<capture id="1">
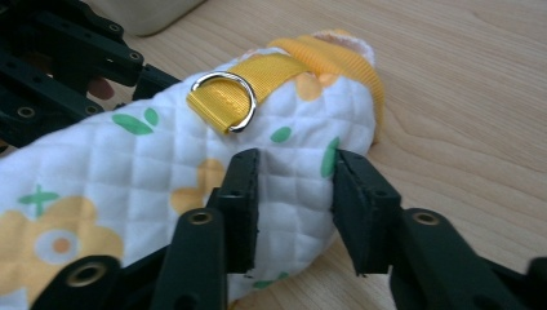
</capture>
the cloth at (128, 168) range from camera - 10.0 centimetres.
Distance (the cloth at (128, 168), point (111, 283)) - 5.5 centimetres.
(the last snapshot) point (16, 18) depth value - 11.5 centimetres.
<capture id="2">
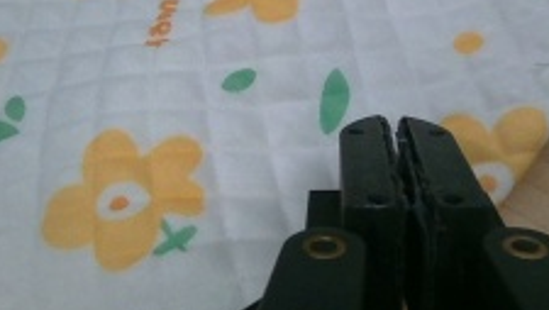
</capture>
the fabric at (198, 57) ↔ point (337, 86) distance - 3.2 centimetres.
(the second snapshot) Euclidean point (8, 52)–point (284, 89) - 6.8 centimetres.
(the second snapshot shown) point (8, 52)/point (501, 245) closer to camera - Point (501, 245).
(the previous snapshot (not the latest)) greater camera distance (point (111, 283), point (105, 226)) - Point (105, 226).
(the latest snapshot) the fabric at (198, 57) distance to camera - 12.1 centimetres.
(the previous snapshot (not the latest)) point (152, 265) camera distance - 6.3 centimetres.
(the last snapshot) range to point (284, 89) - 11.4 centimetres.
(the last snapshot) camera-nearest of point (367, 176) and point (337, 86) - Point (367, 176).
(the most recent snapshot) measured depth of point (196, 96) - 11.5 centimetres.
